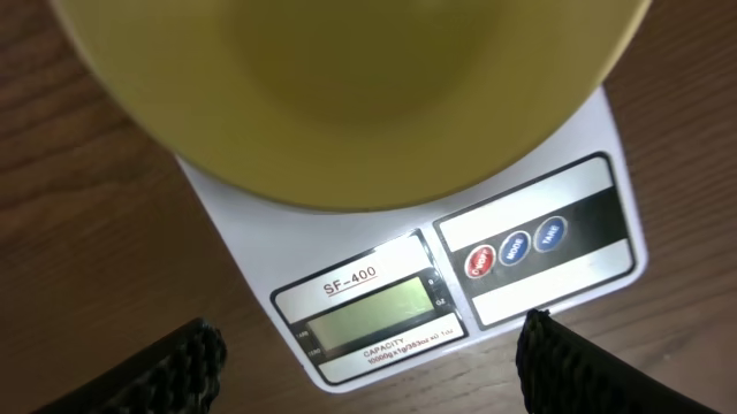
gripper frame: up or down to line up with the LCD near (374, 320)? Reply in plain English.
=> The gripper should go down.
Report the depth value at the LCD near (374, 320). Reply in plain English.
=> Estimated at 6.2 inches.
